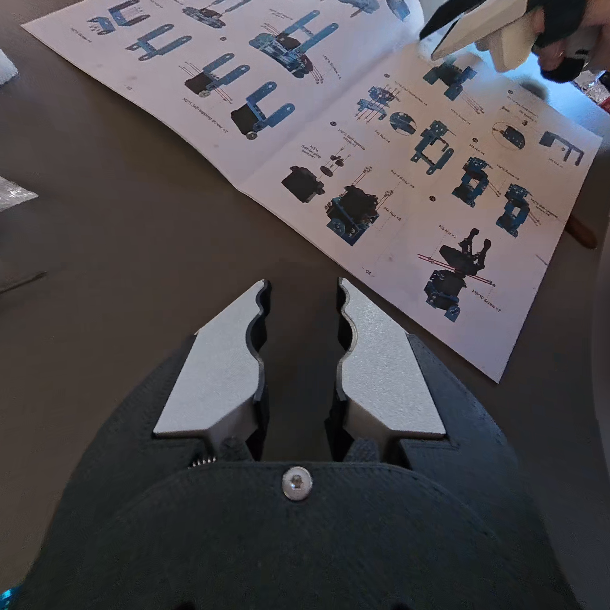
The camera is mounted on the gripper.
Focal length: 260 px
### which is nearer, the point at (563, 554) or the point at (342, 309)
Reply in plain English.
The point at (342, 309), I think.

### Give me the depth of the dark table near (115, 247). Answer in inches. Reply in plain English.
Estimated at 5.9 inches.

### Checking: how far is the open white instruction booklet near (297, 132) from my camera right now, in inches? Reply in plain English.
7.6 inches from the camera.

